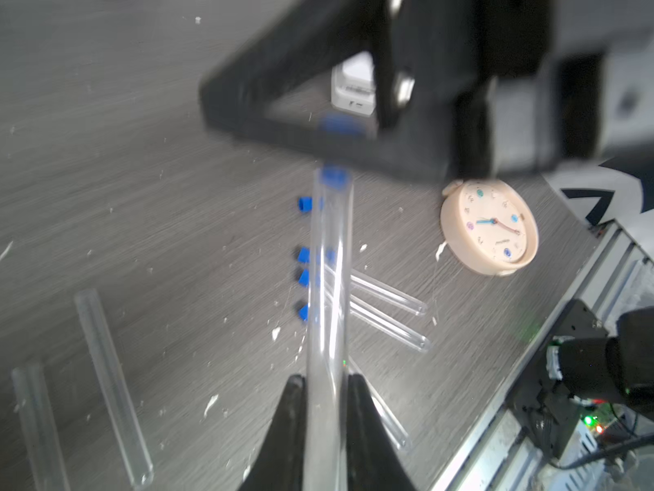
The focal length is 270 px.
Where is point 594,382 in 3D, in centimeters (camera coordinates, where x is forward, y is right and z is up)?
(30.5, 28.4, -13.6)

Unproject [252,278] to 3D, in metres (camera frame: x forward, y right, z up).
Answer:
(0.282, -0.077, -0.032)

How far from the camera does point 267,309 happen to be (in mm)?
276

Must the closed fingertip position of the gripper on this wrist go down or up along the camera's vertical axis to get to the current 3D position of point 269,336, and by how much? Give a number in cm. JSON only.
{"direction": "down", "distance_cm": 3.5}

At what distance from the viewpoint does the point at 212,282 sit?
10.60 inches

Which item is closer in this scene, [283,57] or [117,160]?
[283,57]

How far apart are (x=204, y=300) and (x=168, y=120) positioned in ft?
0.685

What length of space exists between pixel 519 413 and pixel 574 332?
146 millimetres

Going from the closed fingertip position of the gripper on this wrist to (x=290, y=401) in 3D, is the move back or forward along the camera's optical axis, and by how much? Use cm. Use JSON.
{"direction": "back", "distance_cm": 1.8}

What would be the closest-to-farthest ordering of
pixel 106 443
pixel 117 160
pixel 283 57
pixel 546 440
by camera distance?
pixel 283 57 → pixel 106 443 → pixel 117 160 → pixel 546 440

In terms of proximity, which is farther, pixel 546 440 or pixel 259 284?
pixel 546 440

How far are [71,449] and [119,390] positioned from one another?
0.137 feet

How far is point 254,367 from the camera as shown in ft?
0.836

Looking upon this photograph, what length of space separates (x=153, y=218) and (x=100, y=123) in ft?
0.409

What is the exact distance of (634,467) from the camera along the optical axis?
0.337m

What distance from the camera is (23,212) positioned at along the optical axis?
239 mm

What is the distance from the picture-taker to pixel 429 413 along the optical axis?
0.953ft

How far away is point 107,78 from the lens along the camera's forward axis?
311 millimetres

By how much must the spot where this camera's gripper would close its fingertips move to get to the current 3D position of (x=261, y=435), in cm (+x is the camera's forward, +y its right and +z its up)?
(14.2, -5.3, -10.5)

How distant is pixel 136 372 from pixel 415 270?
0.996 feet

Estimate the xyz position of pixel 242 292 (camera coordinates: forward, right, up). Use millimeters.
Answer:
(274, -85, -44)

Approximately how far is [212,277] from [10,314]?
154 mm

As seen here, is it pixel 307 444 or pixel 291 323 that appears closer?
pixel 307 444

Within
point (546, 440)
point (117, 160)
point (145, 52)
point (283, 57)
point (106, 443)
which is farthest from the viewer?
point (145, 52)

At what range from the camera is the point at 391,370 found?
29.5cm

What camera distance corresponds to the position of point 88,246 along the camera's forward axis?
0.246 metres

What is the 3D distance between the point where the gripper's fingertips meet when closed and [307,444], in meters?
0.014
